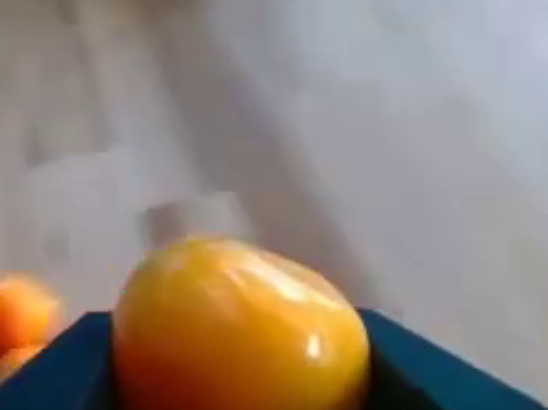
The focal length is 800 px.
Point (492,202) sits 36.7 cm from the camera.
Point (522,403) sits 8.0 cm from the camera.
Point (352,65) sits 41.7 cm from the camera.
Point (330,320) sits 8.9 cm from the camera.
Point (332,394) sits 8.8 cm from the camera.
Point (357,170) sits 37.5 cm from the camera.
